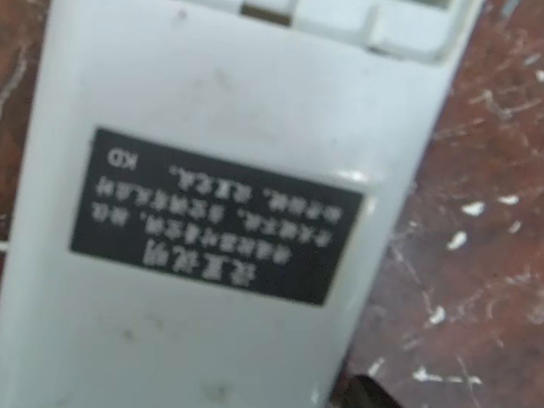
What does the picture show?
A white plastic device, probably a remote control seen from the back, with a black label of Chinese text, on a scuffed reddish-brown surface.

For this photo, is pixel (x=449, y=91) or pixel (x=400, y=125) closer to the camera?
Pixel (x=400, y=125).

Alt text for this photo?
White device with black label

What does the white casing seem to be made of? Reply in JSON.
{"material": "plastic"}

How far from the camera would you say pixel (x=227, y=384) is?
~0.081 m.

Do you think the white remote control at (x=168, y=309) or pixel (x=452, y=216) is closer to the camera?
The white remote control at (x=168, y=309).

